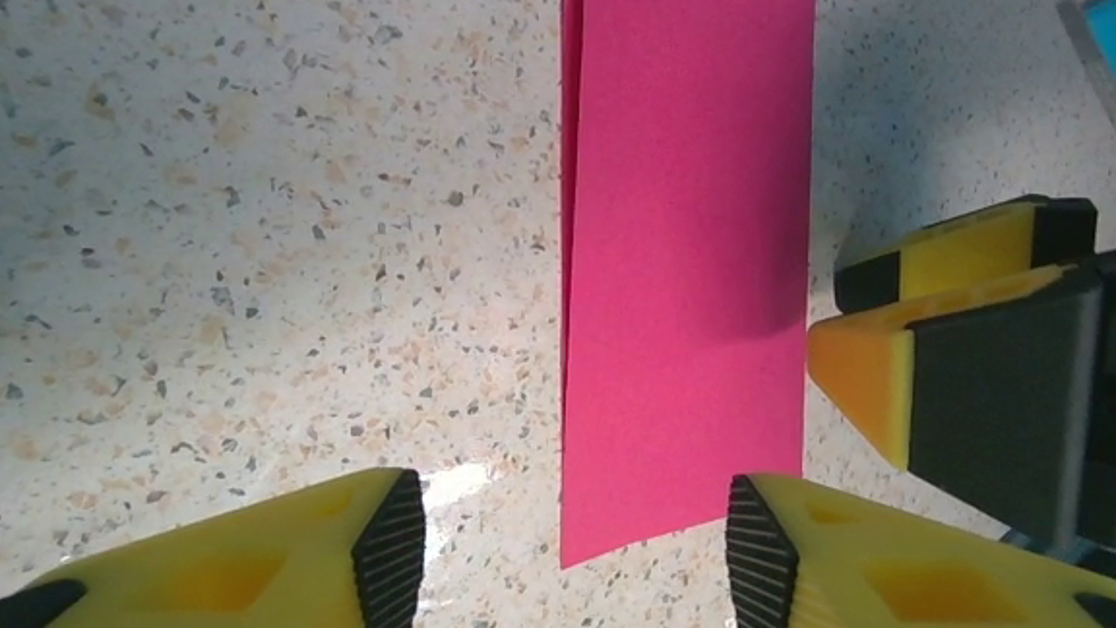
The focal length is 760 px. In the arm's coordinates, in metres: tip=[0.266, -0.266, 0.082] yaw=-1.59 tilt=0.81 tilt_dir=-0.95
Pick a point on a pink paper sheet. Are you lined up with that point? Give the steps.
Pink paper sheet: at (692, 152)
Where the gripper would land if lowered vertically: (341, 394)
Error right in the image ~ 0.099 m
Error up in the image ~ 0.053 m
Image right, in the arm's axes = (cos(yaw), sin(yaw)) = (cos(-1.59), sin(-1.59)) = (-0.019, -1.000)
Image up, in the arm's axes = (-sin(yaw), cos(yaw)) = (1.000, -0.019)
Move = error right * image right + error up * image up = 0.099 * (-0.019, -1.000) + 0.053 * (1.000, -0.019) = (0.051, -0.100) m
Goal = tip + move = (0.266, -0.266) + (0.051, -0.100) = (0.317, -0.366) m
Distance to move = sqrt(0.051**2 + (-0.100)**2) = 0.112 m
Lined up (within 0.02 m)? 0.112 >= 0.02, so no
